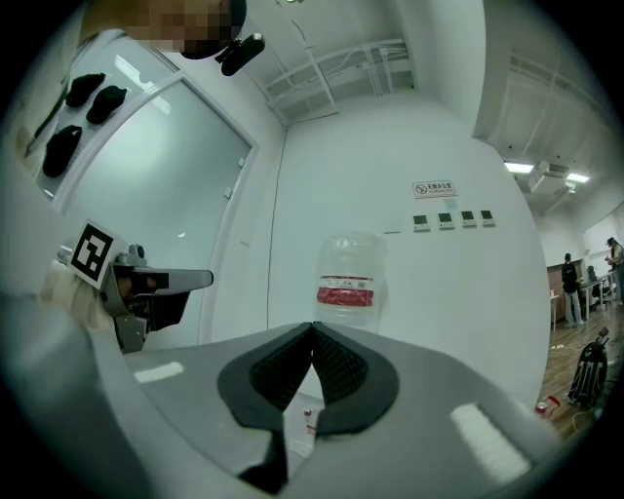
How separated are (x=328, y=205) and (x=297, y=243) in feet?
1.065

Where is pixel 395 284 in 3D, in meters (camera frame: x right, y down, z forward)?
(0.403, 0.180, 0.651)

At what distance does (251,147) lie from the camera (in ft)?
4.012

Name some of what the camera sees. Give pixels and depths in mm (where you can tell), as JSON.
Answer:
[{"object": "dispenser", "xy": [306, 419]}, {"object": "bottle", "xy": [348, 284], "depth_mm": 496}]

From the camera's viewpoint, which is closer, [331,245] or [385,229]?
[331,245]

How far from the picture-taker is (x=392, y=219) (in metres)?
0.751

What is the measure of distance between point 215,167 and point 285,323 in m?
1.218

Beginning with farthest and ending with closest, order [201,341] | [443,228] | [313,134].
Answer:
[313,134] → [201,341] → [443,228]

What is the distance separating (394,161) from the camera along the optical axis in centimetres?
85.7

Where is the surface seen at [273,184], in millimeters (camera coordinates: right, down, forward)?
(-365, -588, 1300)

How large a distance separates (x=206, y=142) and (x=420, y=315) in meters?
1.744

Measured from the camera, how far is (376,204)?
2.684 ft

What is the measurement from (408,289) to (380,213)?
436 mm

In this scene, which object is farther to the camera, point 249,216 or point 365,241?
point 249,216

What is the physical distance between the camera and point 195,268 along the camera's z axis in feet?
2.595

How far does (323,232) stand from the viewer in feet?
2.978

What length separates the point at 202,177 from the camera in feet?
2.769

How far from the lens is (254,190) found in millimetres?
1220
